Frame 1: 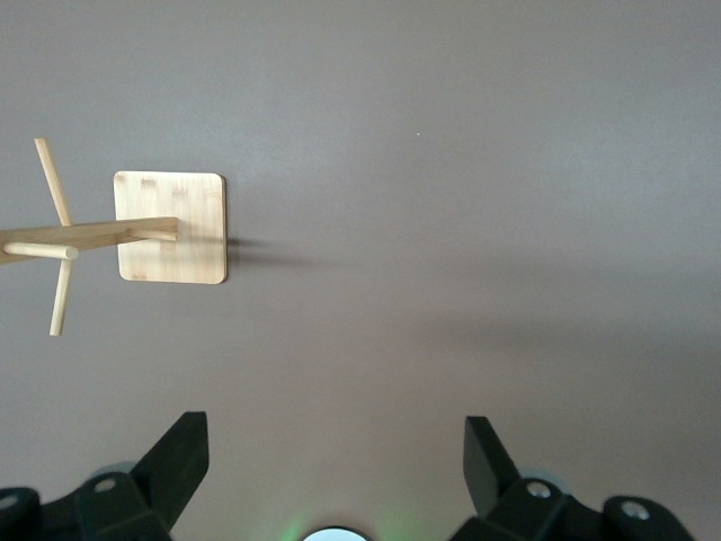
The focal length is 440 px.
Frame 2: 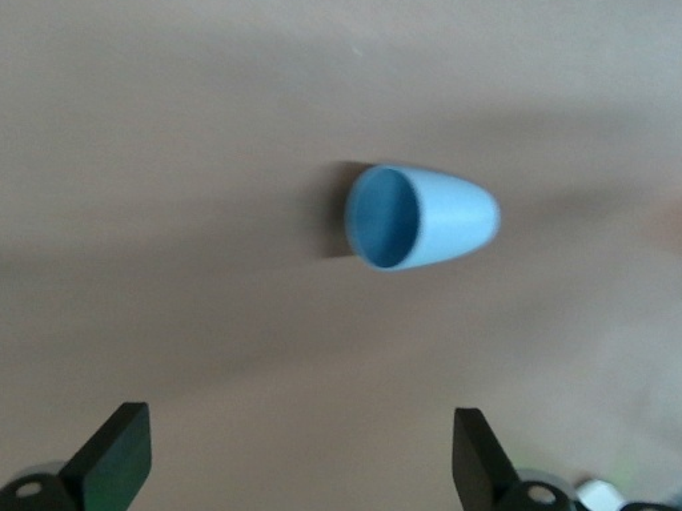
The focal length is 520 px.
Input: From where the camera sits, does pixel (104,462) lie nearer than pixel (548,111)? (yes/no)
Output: Yes.
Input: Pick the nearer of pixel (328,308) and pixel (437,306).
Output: Pixel (328,308).
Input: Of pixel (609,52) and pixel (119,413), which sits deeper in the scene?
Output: Pixel (609,52).
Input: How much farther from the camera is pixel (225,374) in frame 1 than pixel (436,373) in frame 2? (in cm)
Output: 14.2 cm.
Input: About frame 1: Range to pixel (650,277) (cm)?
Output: Approx. 62.4 cm.
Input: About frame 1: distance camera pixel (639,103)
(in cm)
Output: Approx. 58.5 cm.
